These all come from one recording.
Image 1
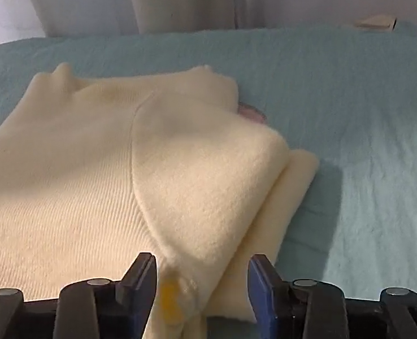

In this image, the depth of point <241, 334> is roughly 0.20 m.
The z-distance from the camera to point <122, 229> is 0.21 m.
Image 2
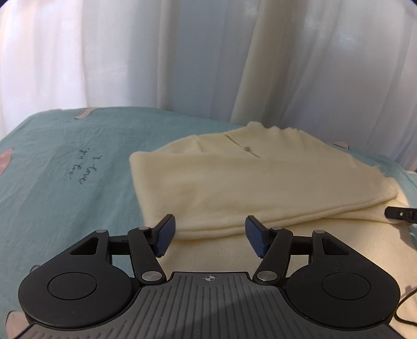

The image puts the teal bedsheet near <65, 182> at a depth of 0.21 m.
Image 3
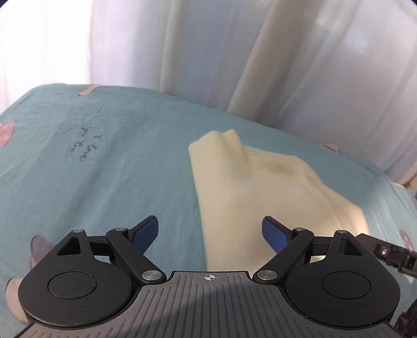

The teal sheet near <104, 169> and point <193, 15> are 0.35 m apart.
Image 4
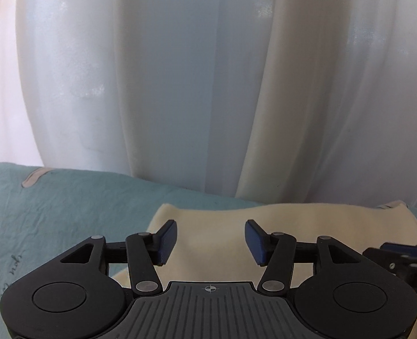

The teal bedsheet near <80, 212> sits 0.23 m from the camera.
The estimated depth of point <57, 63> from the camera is 0.24 m.
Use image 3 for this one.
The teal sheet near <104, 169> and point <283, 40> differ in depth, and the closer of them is the teal sheet near <104, 169>.
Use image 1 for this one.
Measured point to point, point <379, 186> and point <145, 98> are 0.19 m apart.
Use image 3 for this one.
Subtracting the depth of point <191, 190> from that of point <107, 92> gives 0.12 m.
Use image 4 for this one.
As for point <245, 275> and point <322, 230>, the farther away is point <322, 230>.
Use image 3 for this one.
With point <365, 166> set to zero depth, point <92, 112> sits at -0.10 m.
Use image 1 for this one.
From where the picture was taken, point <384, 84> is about 0.34 m away.
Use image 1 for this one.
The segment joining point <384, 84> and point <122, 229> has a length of 0.26 m.
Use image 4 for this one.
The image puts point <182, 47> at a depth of 0.23 m.
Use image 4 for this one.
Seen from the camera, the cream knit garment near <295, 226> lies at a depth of 0.21 m.
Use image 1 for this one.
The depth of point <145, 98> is 0.32 m.
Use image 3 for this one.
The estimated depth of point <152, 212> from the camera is 0.21 m.
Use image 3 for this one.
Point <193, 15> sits 0.30 m from the camera.
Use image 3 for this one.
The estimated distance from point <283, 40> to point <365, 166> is 0.39 m.
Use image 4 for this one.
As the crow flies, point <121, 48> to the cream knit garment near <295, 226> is 0.29 m.
